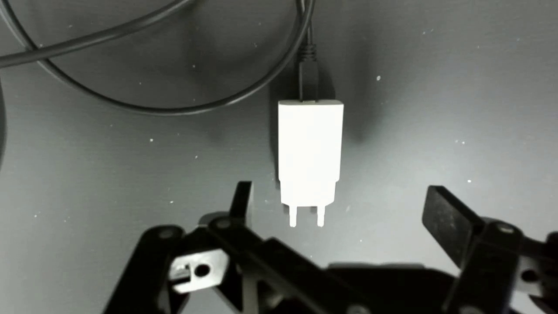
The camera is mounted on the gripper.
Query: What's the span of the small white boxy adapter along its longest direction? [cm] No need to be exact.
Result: 7
